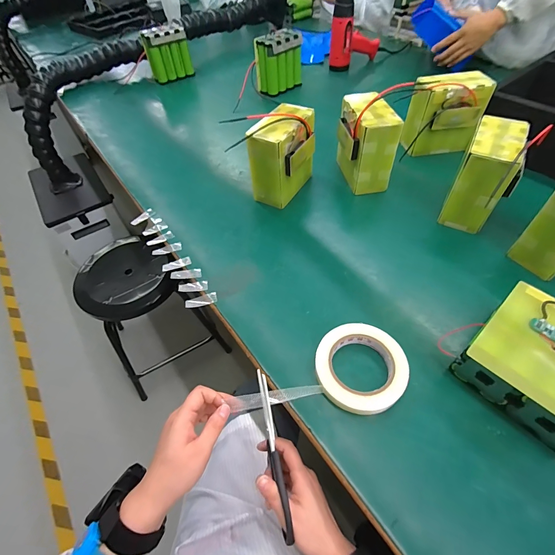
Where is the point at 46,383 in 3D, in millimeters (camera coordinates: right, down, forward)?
(-869, 398, 1162)

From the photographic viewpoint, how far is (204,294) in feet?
1.691

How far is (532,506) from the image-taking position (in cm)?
32.1

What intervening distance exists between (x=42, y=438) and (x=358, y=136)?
1337 mm

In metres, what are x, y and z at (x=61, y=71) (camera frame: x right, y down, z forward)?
(-0.750, -0.715, 1.075)

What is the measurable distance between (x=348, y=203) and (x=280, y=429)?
0.462 meters

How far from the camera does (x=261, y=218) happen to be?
0.635m

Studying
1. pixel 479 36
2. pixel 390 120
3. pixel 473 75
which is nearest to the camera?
pixel 390 120

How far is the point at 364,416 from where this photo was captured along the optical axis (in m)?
0.385

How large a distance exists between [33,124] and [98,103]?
0.749ft

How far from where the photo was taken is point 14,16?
1.660m

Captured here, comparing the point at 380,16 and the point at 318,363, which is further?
the point at 380,16

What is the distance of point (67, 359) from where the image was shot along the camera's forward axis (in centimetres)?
119.5

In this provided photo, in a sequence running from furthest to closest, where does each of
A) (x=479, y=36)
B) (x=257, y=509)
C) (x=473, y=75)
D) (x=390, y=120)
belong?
(x=479, y=36) → (x=473, y=75) → (x=390, y=120) → (x=257, y=509)

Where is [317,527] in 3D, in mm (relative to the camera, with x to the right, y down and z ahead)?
(45, 281, 347)

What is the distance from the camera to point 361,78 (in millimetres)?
1118

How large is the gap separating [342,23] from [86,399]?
1.520 meters

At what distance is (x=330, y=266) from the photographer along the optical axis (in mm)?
537

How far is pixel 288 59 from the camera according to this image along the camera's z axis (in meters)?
0.934

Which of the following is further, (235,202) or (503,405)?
(235,202)

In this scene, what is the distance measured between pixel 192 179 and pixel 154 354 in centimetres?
76.0

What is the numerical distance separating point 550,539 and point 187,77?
1.411m

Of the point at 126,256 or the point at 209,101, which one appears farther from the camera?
the point at 209,101
